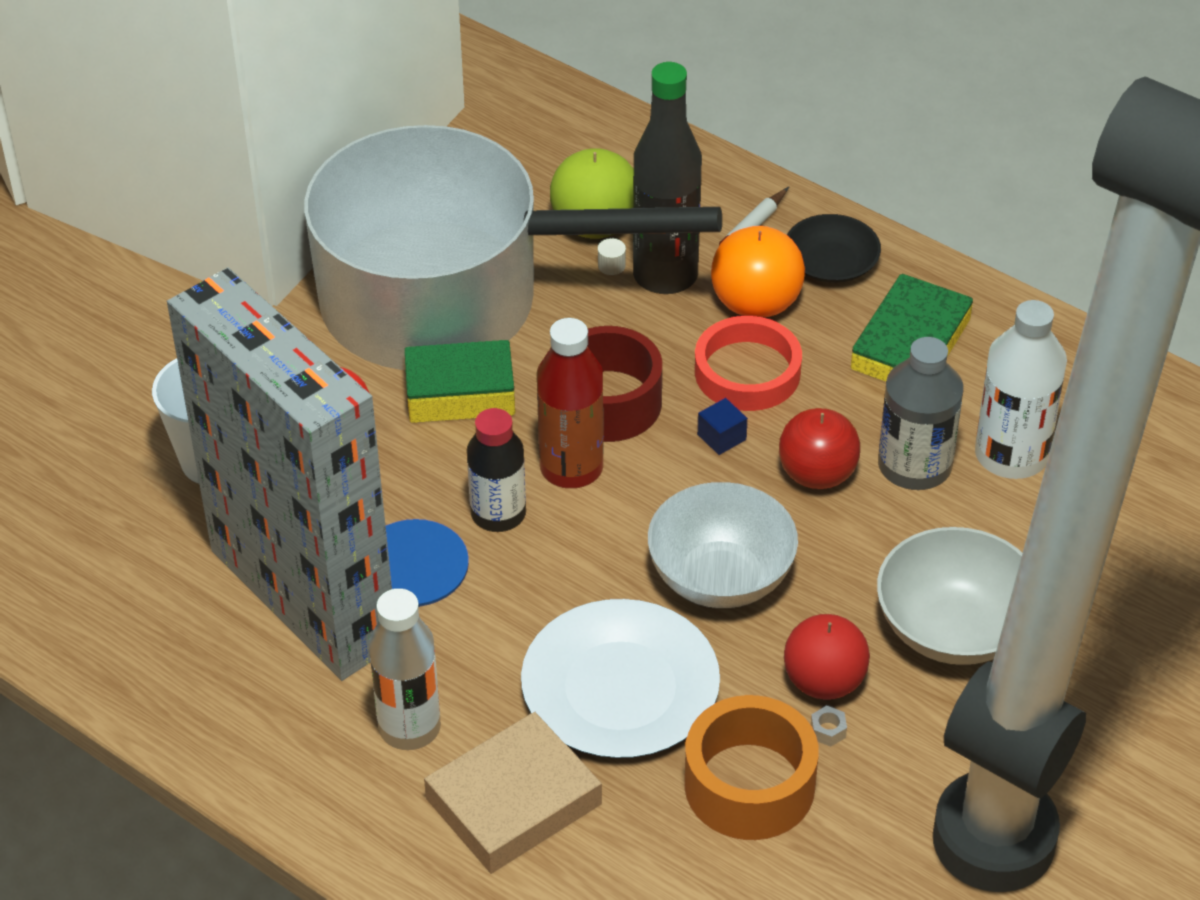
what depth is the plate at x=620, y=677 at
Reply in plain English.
About 2.02 metres.
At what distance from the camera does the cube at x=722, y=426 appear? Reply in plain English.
The depth is 2.17 metres.
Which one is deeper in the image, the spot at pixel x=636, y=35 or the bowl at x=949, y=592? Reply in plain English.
The spot at pixel x=636, y=35 is further away.
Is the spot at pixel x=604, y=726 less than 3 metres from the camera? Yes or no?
Yes
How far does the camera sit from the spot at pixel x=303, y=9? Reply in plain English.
The spot at pixel x=303, y=9 sits about 2.16 metres away.
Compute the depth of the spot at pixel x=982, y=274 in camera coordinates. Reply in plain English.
Roughly 2.34 metres.
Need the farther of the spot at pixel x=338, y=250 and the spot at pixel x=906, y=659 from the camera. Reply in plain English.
The spot at pixel x=338, y=250 lies farther out.
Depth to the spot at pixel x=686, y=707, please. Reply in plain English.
Maybe 1.99 metres.
